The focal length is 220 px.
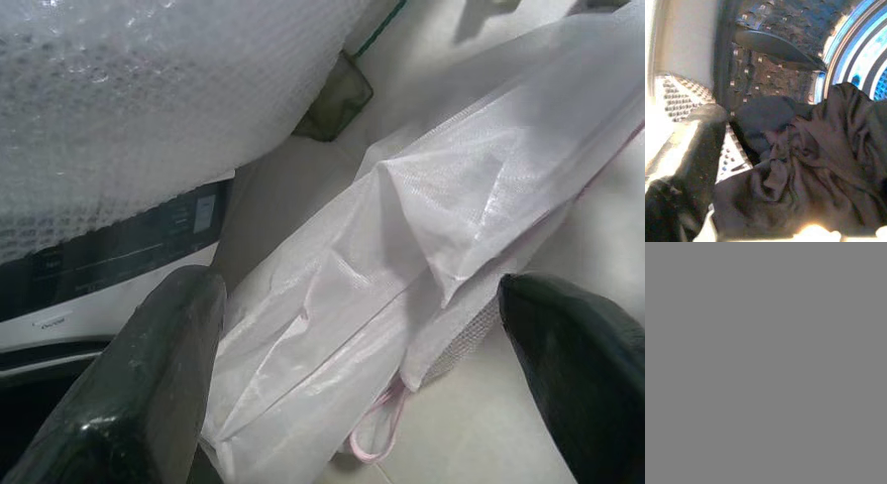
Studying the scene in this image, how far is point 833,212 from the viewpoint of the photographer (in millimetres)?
158

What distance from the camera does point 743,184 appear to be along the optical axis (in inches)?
7.18

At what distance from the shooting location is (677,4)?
9.73 inches

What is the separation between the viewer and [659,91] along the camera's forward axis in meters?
0.260

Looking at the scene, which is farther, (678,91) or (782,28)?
(782,28)

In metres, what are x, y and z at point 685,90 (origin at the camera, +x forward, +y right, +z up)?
(0.278, -0.099, 0.038)

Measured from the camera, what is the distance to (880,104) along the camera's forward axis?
0.089m

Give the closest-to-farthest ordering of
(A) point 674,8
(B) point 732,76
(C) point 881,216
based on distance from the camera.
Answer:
1. (C) point 881,216
2. (A) point 674,8
3. (B) point 732,76

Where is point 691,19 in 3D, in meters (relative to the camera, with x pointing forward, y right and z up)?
(0.266, -0.088, 0.121)

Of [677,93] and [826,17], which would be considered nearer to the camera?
[677,93]

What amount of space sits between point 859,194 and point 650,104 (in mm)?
231

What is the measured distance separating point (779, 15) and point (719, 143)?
429mm

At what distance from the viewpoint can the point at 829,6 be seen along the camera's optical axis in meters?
0.502

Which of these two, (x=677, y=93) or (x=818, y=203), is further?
(x=677, y=93)

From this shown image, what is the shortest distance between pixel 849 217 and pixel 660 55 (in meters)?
0.251

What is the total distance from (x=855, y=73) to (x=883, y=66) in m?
0.072

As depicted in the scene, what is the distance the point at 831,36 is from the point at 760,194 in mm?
491

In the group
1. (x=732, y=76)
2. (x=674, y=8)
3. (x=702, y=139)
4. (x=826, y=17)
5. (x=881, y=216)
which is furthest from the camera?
(x=826, y=17)

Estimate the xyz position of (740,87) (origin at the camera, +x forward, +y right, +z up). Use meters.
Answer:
(0.417, -0.047, 0.062)

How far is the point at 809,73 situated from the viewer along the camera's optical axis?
0.577 meters

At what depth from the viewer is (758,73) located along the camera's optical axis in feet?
1.498

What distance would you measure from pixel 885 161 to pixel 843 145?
3.47 inches

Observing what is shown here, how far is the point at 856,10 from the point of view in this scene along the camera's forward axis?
516 mm
